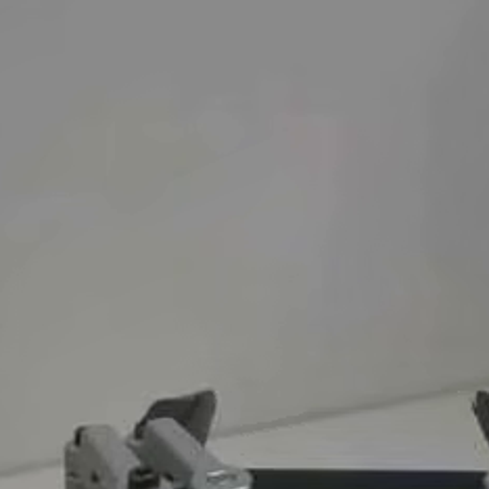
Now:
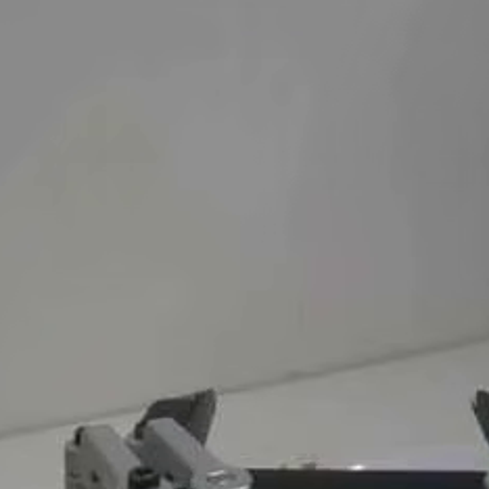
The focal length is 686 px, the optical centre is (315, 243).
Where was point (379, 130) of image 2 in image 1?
[407, 175]
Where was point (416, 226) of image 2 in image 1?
[444, 269]
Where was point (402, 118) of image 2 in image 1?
[430, 163]
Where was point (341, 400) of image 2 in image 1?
[367, 441]
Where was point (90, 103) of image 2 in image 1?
[127, 150]
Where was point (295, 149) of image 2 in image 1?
[325, 194]
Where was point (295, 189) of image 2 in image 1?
[324, 232]
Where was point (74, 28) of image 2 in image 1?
[113, 79]
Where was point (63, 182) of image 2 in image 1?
[101, 225]
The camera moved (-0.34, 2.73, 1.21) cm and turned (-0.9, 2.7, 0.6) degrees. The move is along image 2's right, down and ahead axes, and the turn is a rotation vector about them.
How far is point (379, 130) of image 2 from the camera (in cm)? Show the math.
In image 1: (407, 175)
Lens distortion: small
With the camera's turn undone = (407, 175) rotated by (0.9, -2.7, -0.6) degrees = (374, 164)
Parallax in y = 164 - 130 = 34 px
Pixels from centre = 164 - 243 = -79 px
Depth = (focal length * move down - pixels from centre * move ahead) / parallax = (686 * 2.73 - (-79) * 1.21) / 34 = (1872.78 - (-95.59)) / 34 = 1968.37 / 34 = 57.9 cm
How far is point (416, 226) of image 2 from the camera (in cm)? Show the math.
In image 1: (444, 269)
Lens distortion: small
With the camera's turn undone = (444, 269) rotated by (0.9, -2.7, -0.6) degrees = (411, 257)
Parallax in y = 257 - 226 = 31 px
Pixels from centre = 257 - 243 = 14 px
Depth = (focal length * move down - pixels from centre * move ahead) / parallax = (686 * 2.73 - 14 * 1.21) / 31 = (1872.78 - 16.94) / 31 = 1855.84 / 31 = 59.9 cm
